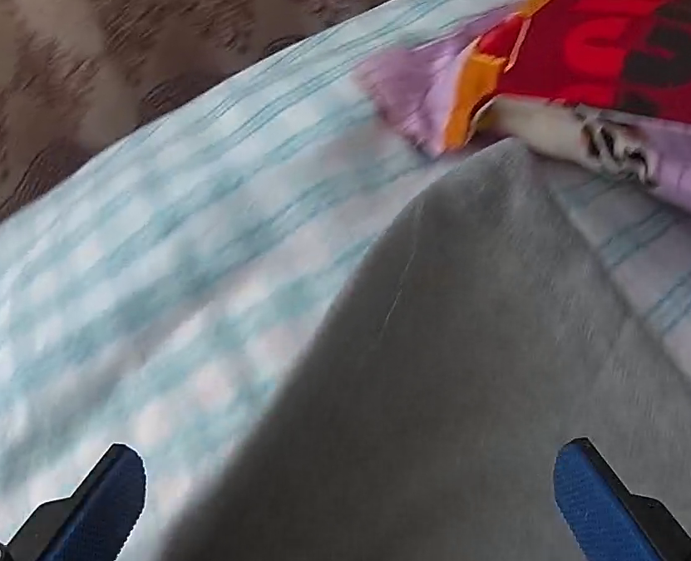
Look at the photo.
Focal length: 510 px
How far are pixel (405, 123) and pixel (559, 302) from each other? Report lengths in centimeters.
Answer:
Around 12.2 cm, point to point.
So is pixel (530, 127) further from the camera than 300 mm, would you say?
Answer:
Nope.
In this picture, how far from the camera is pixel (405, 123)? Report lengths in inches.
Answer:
About 9.9 in from the camera.
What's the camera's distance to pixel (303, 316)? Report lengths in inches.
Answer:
It's roughly 8.5 in from the lens.
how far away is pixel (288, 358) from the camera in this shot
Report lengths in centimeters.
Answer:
Somewhere near 20.6 cm.
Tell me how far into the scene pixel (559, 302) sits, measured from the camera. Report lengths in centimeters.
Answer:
18.4 cm.
